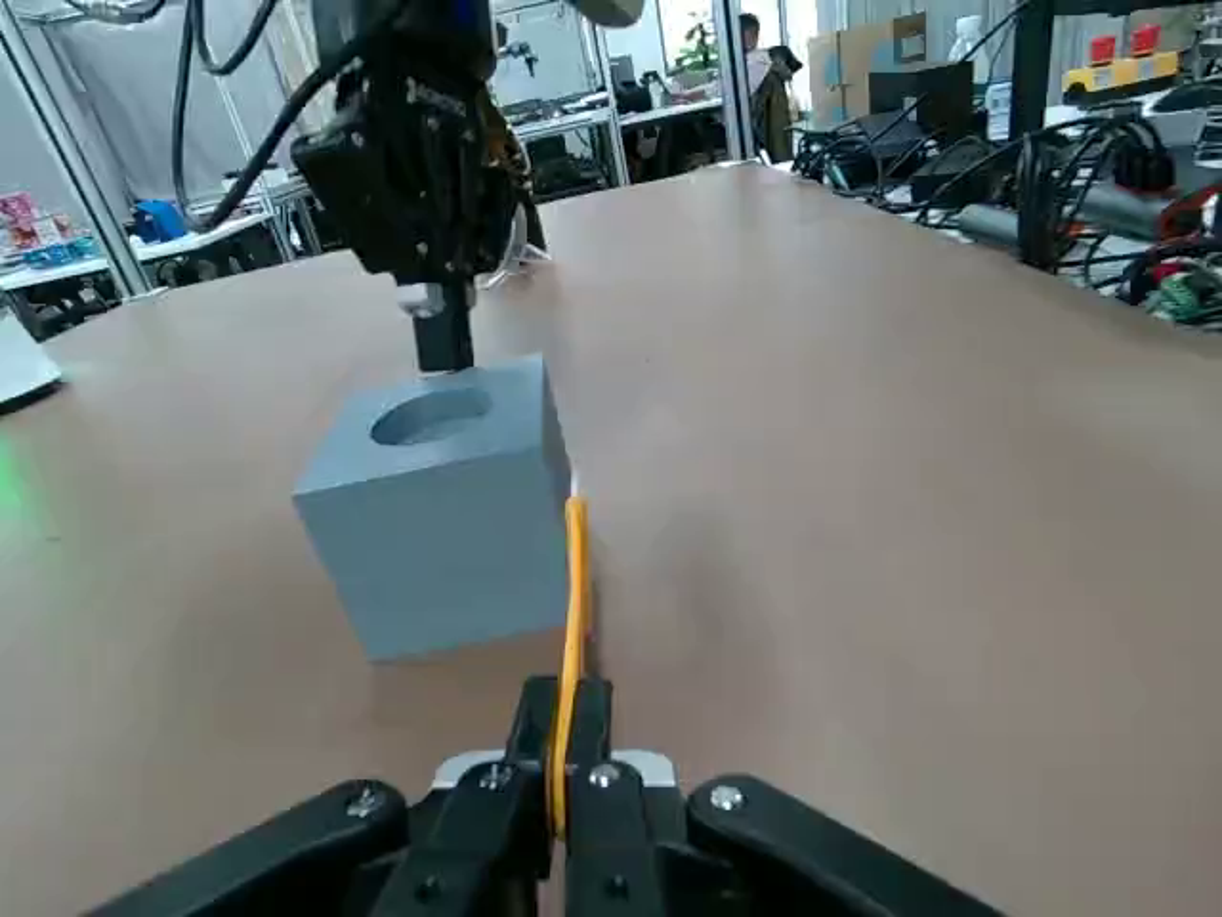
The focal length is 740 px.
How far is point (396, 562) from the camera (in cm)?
26.7
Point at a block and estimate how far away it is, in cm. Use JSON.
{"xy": [430, 495], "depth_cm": 25.4}
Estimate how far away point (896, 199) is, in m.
0.840
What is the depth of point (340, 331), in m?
0.802
